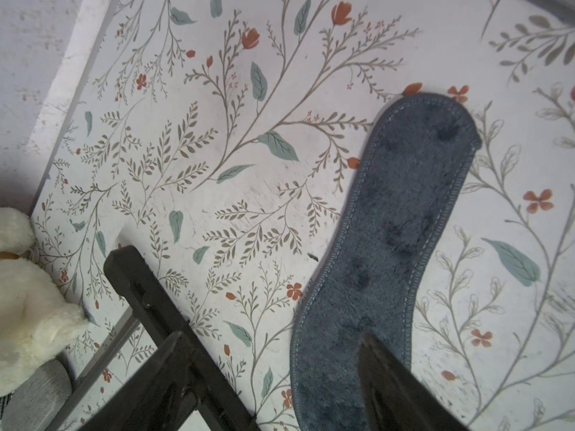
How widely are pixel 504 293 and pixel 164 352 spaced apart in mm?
197

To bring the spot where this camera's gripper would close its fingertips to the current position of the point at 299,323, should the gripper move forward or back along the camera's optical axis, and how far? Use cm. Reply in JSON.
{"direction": "forward", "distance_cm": 10.6}

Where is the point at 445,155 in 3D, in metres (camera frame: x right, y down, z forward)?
(0.101, -0.036, 0.162)

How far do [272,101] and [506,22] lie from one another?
15.3cm

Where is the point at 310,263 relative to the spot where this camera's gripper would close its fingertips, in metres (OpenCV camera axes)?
(0.024, -0.012, 0.106)

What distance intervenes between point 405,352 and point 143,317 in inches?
9.08

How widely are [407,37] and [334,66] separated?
50 millimetres

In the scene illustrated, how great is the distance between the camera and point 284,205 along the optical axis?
203 millimetres

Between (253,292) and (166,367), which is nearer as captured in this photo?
(166,367)

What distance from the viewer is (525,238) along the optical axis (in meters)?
0.16

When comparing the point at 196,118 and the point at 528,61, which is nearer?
the point at 528,61

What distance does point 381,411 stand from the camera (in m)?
0.08

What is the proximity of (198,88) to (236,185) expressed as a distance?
0.09m

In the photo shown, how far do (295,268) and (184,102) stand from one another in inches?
7.07

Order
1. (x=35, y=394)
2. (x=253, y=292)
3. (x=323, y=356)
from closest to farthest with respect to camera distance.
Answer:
1. (x=323, y=356)
2. (x=253, y=292)
3. (x=35, y=394)

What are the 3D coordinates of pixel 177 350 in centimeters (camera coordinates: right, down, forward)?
(-4.0, 4.5, 8.5)

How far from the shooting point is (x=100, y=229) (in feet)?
0.90

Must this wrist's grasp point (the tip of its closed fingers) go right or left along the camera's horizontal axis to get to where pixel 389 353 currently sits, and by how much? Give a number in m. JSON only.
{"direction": "right", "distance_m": 0.039}

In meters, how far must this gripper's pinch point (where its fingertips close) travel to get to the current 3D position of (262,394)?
0.17

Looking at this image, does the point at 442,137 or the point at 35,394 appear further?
the point at 35,394

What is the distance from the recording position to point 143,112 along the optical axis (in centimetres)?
24.2

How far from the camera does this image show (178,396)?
0.284ft

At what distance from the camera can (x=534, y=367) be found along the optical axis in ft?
0.53

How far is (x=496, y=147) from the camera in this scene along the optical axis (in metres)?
0.16

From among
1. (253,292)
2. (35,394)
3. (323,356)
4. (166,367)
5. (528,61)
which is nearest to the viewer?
(166,367)

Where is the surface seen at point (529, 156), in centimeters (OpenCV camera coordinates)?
(14.5, -3.3, 15.4)

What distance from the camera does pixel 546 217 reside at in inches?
6.05
